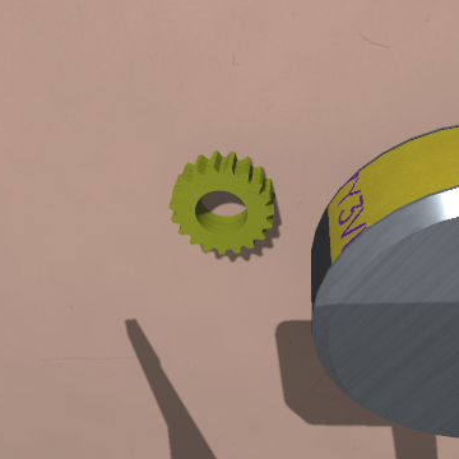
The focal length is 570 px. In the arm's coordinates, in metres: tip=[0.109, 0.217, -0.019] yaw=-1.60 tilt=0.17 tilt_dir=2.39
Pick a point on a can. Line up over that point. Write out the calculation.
Can: at (457, 272)
Going straight down, the gripper lands at: (251, 144)
Offset right in the picture ≈ 0.048 m
Offset up in the picture ≈ -0.012 m
Picture right, in the arm's axes = (cos(yaw), sin(yaw)) = (cos(-1.60), sin(-1.60)) = (-0.029, -1.000)
Picture up, in the arm's axes = (-sin(yaw), cos(yaw)) = (1.000, -0.029)
Move = offset right × picture right + offset up × picture up = 0.048 × (-0.029, -1.000) + (-0.012) × (1.000, -0.029) = (-0.013, -0.048) m
New position = tip + move = (0.109, 0.217) + (-0.013, -0.048) = (0.096, 0.169) m
Length of the move = √((-0.013)² + (-0.048)²) = 0.050 m
Lined up before moving (within 0.02 m)? 0.050 ≥ 0.02, so no
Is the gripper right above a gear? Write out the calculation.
Gear: at (217, 225)
Going straight down, the gripper lands at: (251, 144)
Offset right in the picture ≈ -0.009 m
Offset up in the picture ≈ -0.023 m
Picture right, in the arm's axes = (cos(yaw), sin(yaw)) = (cos(-1.60), sin(-1.60)) = (-0.029, -1.000)
Picture up, in the arm's axes = (-sin(yaw), cos(yaw)) = (1.000, -0.029)
Move = offset right × picture right + offset up × picture up = -0.009 × (-0.029, -1.000) + (-0.023) × (1.000, -0.029) = (-0.023, 0.010) m
New position = tip + move = (0.109, 0.217) + (-0.023, 0.010) = (0.086, 0.227) m
Length of the move = √((-0.023)² + 0.010²) = 0.025 m
Lined up (within 0.02 m)? 0.025 ≥ 0.02, so no
